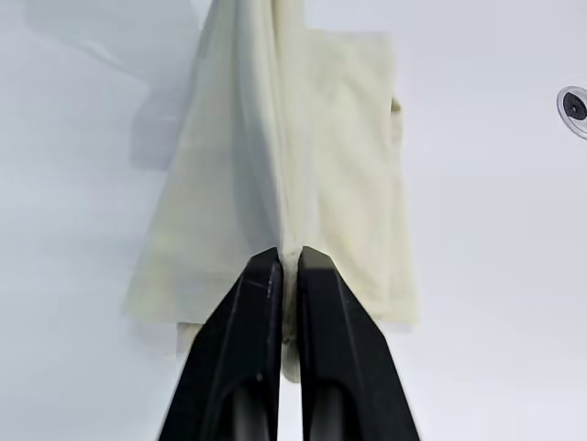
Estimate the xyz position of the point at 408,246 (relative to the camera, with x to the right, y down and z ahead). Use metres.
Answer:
(0.089, 0.008, 0.216)

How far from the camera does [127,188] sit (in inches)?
7.65

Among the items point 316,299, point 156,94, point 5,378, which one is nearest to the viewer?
point 316,299

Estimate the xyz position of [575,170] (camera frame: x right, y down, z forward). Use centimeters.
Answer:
(26.6, -6.2, 25.9)

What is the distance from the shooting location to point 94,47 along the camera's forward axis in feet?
0.729

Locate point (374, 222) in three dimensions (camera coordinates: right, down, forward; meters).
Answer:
(0.061, -0.011, 0.212)

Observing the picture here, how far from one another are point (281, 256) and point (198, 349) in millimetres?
34

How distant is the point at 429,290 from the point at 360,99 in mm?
166

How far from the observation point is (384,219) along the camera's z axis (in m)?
0.216

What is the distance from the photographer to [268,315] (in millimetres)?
63

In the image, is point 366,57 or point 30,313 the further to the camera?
point 366,57

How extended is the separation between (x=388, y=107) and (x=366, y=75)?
0.035m

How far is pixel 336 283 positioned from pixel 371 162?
17.7 cm

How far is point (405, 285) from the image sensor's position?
0.208 m

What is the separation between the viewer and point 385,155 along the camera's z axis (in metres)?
0.230

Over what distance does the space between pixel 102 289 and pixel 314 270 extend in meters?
0.163

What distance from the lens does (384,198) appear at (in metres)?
0.220

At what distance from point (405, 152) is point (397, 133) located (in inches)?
0.72

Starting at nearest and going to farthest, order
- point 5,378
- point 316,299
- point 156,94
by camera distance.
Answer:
1. point 316,299
2. point 5,378
3. point 156,94

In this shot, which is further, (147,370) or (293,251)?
(147,370)

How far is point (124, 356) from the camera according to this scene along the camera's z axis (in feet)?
0.554

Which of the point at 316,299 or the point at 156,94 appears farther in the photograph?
the point at 156,94

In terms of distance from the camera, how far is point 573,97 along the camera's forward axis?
27.8cm
